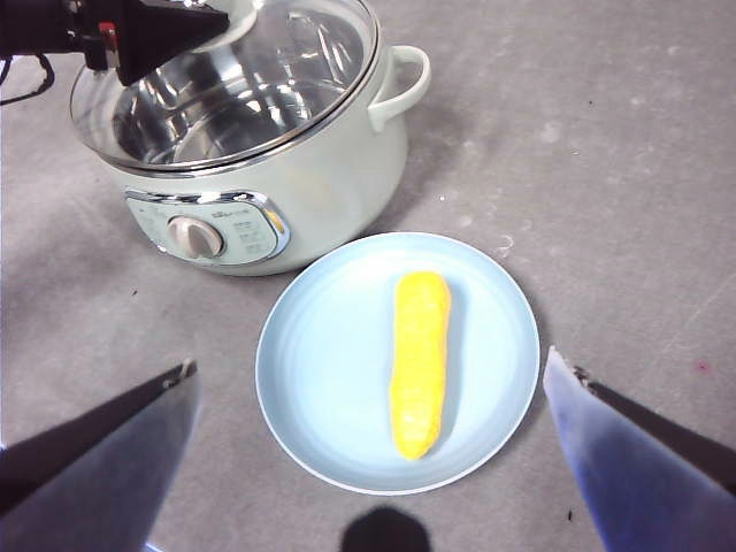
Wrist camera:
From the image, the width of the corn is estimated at 0.034 m.
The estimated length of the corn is 0.128 m.
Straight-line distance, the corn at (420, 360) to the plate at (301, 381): 0.094 m.
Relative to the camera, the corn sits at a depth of 0.339 m.
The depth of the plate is 0.378 m.
